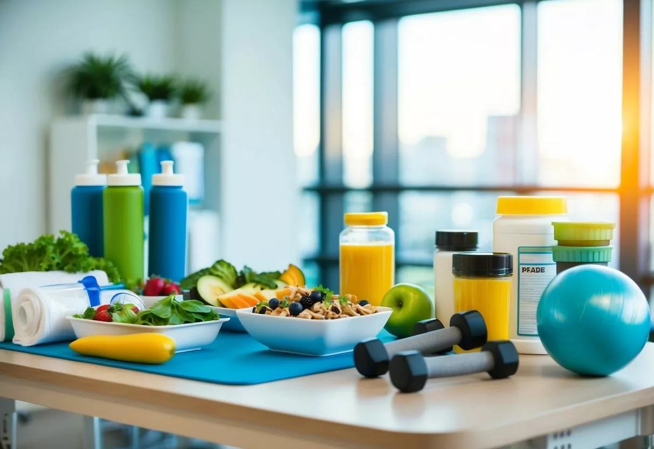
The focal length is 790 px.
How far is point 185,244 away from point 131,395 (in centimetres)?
82

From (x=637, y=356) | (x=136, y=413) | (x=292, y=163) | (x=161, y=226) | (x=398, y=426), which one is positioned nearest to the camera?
(x=398, y=426)

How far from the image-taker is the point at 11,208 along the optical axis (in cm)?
405

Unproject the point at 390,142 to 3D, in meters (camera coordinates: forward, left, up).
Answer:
(5.38, -0.43, 0.56)

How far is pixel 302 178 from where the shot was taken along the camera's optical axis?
18.7 feet

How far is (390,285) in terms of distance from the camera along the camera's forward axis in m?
1.66

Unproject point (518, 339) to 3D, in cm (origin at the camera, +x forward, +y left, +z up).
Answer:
(139, -34, -20)

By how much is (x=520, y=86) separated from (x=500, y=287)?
3.74 m

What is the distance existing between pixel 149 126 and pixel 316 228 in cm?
171

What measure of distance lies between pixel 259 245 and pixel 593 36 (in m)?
2.38

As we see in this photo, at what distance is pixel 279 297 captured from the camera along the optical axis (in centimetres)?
158

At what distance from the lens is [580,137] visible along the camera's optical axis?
468 centimetres

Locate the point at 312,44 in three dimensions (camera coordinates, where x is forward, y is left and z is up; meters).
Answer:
(5.67, 0.10, 1.29)

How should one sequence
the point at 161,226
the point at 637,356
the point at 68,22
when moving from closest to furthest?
the point at 637,356, the point at 161,226, the point at 68,22

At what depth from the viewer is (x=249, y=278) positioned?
5.73 ft

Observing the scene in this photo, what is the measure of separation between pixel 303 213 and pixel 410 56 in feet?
4.41

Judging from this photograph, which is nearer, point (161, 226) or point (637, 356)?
point (637, 356)

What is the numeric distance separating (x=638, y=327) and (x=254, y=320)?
598mm

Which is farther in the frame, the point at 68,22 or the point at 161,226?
the point at 68,22

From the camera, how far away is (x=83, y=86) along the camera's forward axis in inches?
165

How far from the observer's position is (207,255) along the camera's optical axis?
4.64 meters

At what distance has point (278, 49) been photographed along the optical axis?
5215 millimetres
